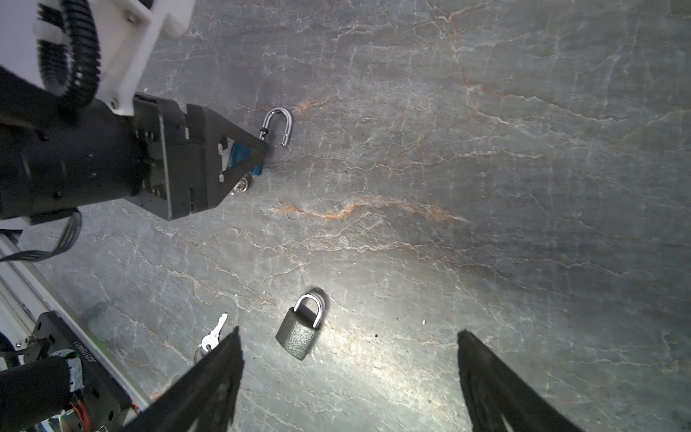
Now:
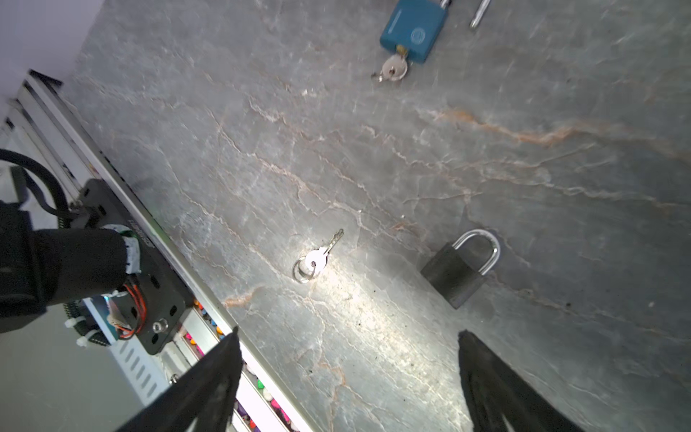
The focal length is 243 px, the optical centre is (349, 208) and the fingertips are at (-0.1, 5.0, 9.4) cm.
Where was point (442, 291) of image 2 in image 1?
[288, 348]
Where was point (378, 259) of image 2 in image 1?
[253, 331]
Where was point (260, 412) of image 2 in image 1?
out of view
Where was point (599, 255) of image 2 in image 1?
[387, 293]
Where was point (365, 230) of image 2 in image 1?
[242, 309]
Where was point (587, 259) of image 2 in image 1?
[380, 297]
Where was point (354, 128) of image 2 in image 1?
[225, 231]
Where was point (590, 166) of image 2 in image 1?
[369, 228]
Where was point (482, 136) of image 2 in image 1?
[303, 221]
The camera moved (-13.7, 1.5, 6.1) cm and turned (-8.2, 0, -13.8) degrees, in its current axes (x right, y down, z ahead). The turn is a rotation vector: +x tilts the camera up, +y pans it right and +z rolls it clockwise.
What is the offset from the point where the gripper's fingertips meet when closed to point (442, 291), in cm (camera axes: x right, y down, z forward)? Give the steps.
In image 1: (288, 348)
Lens distortion: small
With the camera's turn undone = (288, 348) rotated by (8.2, 0, 13.8) degrees = (266, 288)
Parallax in x = 266 − 442 = -176 px
Pixels from centre = 266 − 349 = -83 px
Depth = (focal length × move right − pixels from centre × move ahead) ÷ parallax = (243 × (-13.7) − (-83) × 6.1) ÷ (-176) = (-3329.1 − (-506.3)) ÷ (-176) = -2822.8 ÷ (-176) = 16.0 cm
Right of the camera ≈ 6.1 cm
Down from the camera ≈ 5.2 cm
Offset = (right, down, depth) − fingertips = (6.1, 5.2, 16.0) − (-0.1, 5.0, 9.4) = (6.2, 0.2, 6.6) cm
Would closing now pinch that exact spot? no
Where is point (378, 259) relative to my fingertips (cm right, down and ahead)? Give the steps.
In image 1: (253, 331)
Lens distortion: small
With the camera's turn undone = (253, 331) rotated by (8.2, 0, 13.8) degrees = (237, 266)
Parallax in x = 237 − 378 = -141 px
Pixels from centre = 237 − 349 = -112 px
Depth = (focal length × move right − pixels from centre × move ahead) ÷ parallax = (243 × (-13.7) − (-112) × 6.1) ÷ (-141) = (-3329.1 − (-683.2)) ÷ (-141) = -2645.9 ÷ (-141) = 18.8 cm
Right of the camera ≈ 2.2 cm
Down from the camera ≈ 3.8 cm
Offset = (right, down, depth) − fingertips = (2.2, 3.8, 18.8) − (-0.1, 5.0, 9.4) = (2.3, -1.2, 9.4) cm
Would closing now pinch that exact spot? no
